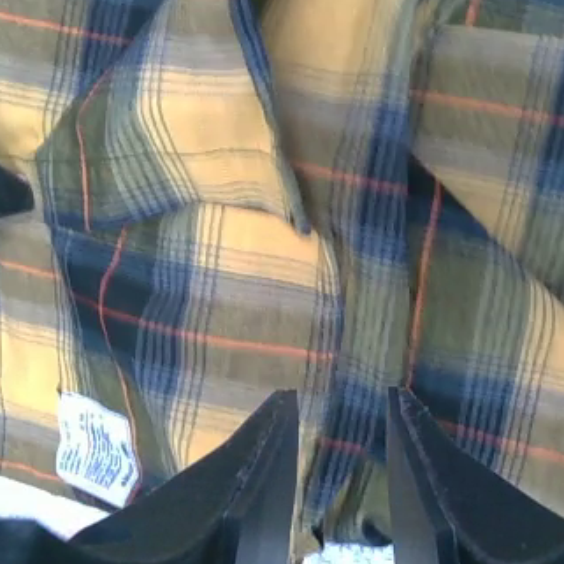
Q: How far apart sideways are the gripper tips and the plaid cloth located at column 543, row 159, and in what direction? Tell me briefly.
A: I'd say 7.0 cm to the right.
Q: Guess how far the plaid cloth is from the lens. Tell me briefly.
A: That's 24.2 cm.
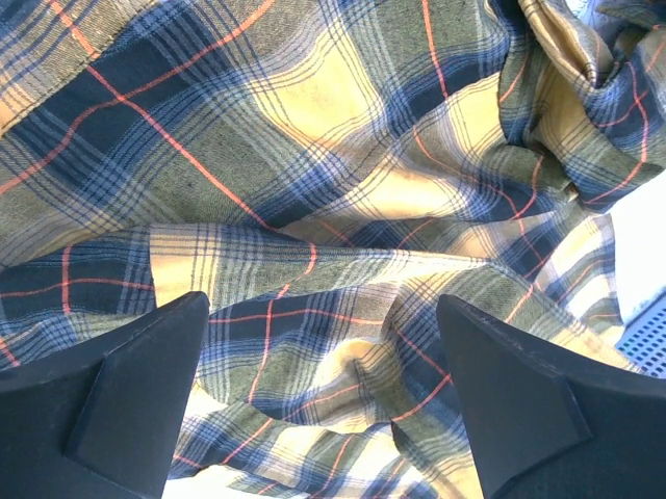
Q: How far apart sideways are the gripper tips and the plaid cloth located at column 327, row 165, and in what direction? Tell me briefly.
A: I'd say 0.2 cm to the right.
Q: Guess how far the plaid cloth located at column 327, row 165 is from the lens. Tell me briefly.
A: That's 18.8 cm.
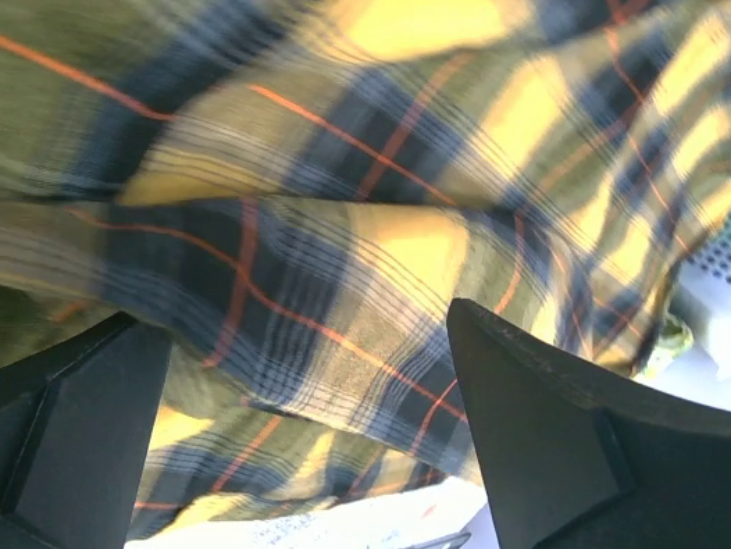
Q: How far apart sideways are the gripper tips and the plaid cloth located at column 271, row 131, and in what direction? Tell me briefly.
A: I'd say 1.3 cm to the left.
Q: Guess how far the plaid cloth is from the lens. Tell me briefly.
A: That's 17.4 cm.
